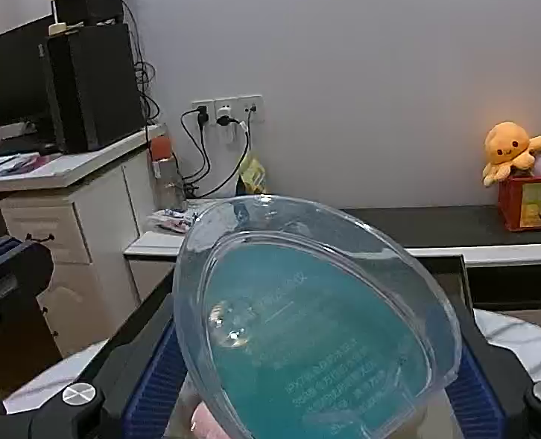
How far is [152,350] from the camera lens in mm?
92

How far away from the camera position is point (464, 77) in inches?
46.51

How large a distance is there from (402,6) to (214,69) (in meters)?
0.61

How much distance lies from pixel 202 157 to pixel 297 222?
4.586 feet

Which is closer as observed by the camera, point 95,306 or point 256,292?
point 256,292

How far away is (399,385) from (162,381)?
5.5 cm

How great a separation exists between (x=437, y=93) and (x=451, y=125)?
104 millimetres

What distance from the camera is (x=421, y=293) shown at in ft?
0.37

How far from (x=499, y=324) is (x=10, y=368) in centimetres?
167.2

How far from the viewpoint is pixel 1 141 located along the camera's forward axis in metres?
1.65

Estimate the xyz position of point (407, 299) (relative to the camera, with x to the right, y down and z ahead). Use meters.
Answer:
(0.035, 0.021, 0.113)

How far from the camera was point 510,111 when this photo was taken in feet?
3.87

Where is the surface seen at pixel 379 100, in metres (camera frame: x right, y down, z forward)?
(0.315, -0.344, 1.280)

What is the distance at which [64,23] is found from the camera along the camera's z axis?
115.3 centimetres

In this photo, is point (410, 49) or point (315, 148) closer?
point (410, 49)

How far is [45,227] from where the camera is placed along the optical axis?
3.704ft

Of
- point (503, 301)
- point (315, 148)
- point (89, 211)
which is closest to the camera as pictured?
point (503, 301)

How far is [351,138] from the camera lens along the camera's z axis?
134.9 centimetres

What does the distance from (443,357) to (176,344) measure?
0.06 metres

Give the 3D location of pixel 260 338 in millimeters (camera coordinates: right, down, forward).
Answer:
(-3, 29, 111)

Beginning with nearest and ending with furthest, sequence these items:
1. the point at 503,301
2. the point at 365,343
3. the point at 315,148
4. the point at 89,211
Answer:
the point at 365,343 → the point at 503,301 → the point at 89,211 → the point at 315,148

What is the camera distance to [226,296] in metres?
0.12

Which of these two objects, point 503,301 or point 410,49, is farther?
point 410,49
